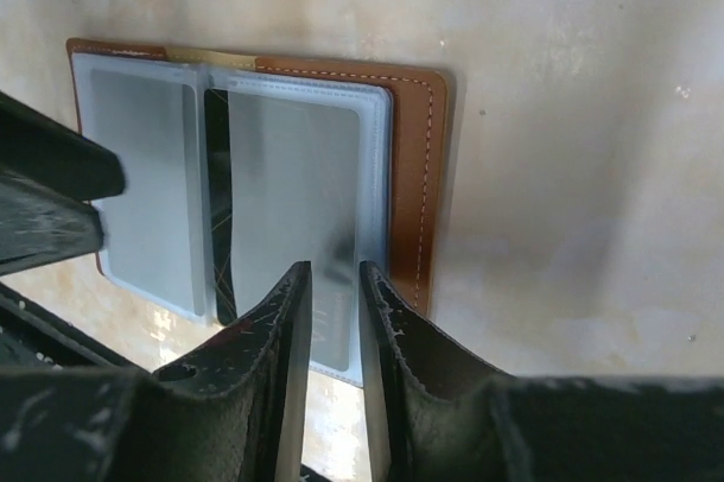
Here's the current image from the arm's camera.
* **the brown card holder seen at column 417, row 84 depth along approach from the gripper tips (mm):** 26
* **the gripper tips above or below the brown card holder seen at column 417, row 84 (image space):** below
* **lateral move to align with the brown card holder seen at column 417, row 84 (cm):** right by 2.1
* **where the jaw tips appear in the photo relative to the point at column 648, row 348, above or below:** above
